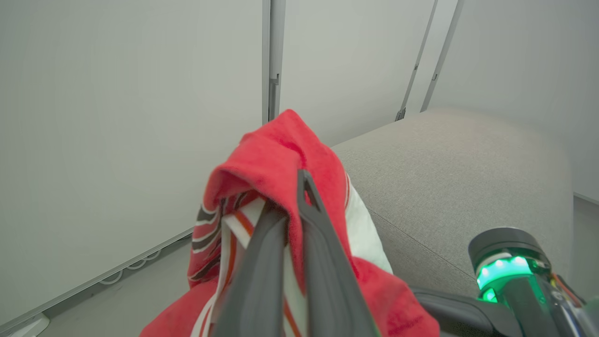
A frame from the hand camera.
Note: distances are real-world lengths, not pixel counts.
Please compute the straight-line distance between pixel (x=89, y=163) and pixel (x=491, y=80). Round it. 160 cm
Depth check: which is nearer the camera, pixel (x=247, y=62) or pixel (x=534, y=132)? pixel (x=247, y=62)
Along the camera's optical axis, how much farther is pixel (x=491, y=80) than pixel (x=198, y=153)? Round it. 51 cm
In this image, which is closer: pixel (x=361, y=63) or pixel (x=518, y=259)? pixel (x=518, y=259)
From the camera, how far is pixel (x=89, y=163)? Round it. 45 cm
